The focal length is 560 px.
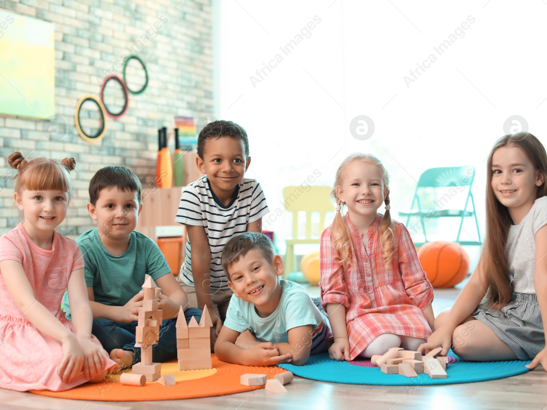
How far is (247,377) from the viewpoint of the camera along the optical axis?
4.78 ft

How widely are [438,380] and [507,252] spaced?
557 mm

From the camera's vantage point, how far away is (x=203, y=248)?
2143 mm

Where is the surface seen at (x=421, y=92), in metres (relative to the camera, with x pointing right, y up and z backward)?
(1.26, 0.96, -4.70)

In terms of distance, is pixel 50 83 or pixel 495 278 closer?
pixel 495 278

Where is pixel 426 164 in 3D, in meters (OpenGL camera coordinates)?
(1.30, 0.34, -4.71)

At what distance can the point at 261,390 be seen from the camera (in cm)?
143

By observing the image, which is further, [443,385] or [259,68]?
[259,68]

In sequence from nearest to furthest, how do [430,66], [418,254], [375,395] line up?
[375,395], [418,254], [430,66]

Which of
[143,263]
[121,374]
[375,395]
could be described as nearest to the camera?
[375,395]

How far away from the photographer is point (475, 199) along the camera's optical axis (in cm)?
449

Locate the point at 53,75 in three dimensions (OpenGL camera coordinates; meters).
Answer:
(-1.64, 0.97, -4.20)

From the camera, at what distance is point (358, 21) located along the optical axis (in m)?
5.00

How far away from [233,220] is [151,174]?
3.04 metres

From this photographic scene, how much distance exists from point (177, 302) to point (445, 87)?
3476 mm

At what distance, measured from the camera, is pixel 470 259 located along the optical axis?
4.53m

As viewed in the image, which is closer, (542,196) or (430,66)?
(542,196)

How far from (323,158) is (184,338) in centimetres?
357

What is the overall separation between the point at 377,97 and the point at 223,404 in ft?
13.1

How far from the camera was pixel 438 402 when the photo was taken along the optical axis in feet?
4.17

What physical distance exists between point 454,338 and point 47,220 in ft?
4.16

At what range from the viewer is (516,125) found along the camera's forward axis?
434cm

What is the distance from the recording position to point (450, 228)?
4602 millimetres
